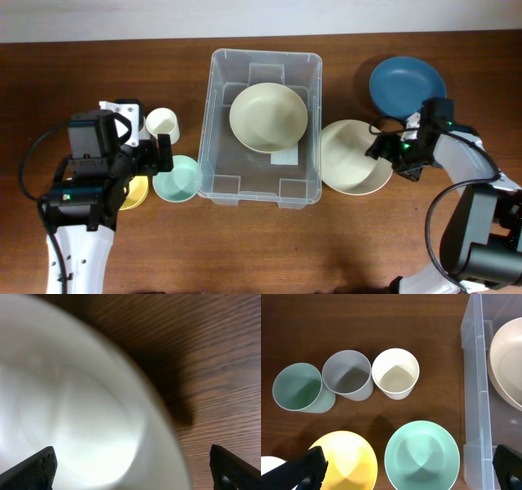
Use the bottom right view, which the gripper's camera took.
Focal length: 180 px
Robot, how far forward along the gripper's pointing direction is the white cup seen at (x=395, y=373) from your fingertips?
26.8 centimeters.
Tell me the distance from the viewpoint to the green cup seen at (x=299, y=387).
31.8 centimeters.
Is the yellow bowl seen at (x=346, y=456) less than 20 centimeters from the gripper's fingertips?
No.
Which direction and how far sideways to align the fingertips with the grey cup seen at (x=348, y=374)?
12.3 centimeters to the left.
